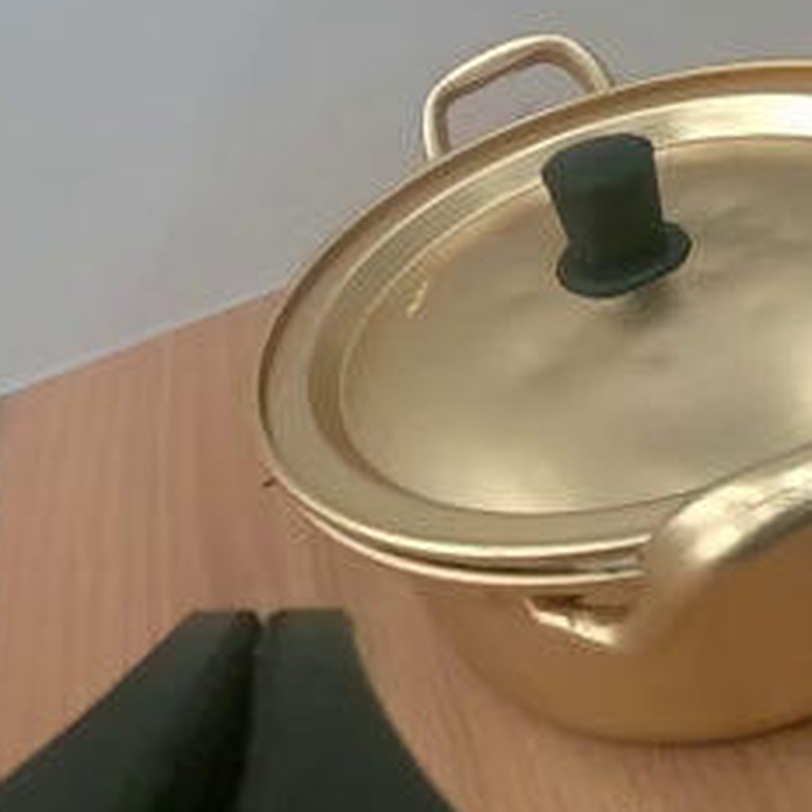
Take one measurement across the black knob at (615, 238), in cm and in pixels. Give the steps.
Actual span ≈ 3.1 cm
Edges: (578, 146), (635, 289)
Apparent span = sqrt((635 - 578)^2 + (289 - 146)^2) = 154 px
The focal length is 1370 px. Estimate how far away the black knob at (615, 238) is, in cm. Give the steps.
Depth = focal length * actual span / apparent span = 1370 * 3.1 / 154 = 27.6 cm
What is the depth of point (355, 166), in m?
0.48
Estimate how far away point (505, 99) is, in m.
0.48
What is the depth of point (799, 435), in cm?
23.0
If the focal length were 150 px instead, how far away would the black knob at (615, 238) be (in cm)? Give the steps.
Depth = focal length * actual span / apparent span = 150 * 3.1 / 154 = 3.0 cm
